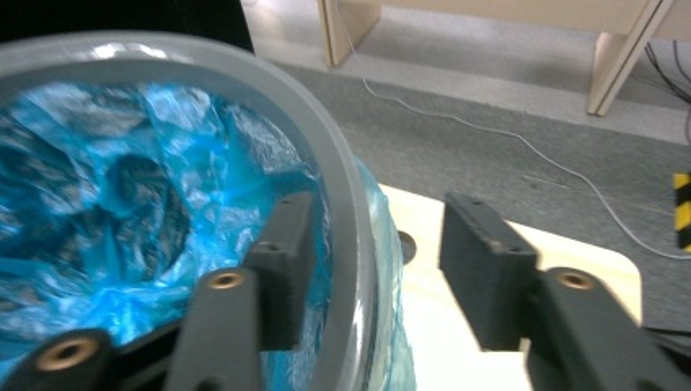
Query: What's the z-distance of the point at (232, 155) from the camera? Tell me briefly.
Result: About 0.182 metres.
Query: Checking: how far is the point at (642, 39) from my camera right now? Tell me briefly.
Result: The point at (642, 39) sits about 1.148 metres away.
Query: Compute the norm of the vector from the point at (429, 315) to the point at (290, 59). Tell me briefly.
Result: About 1.731 metres.
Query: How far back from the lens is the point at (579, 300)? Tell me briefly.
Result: Maybe 0.062 metres.
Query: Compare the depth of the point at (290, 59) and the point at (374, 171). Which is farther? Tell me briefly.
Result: The point at (290, 59) is deeper.
